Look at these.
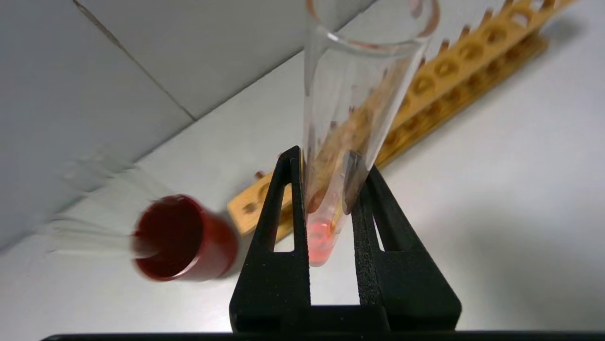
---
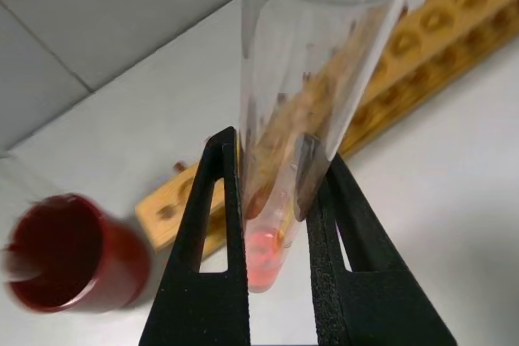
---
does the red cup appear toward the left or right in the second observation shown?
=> left
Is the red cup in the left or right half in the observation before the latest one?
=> left
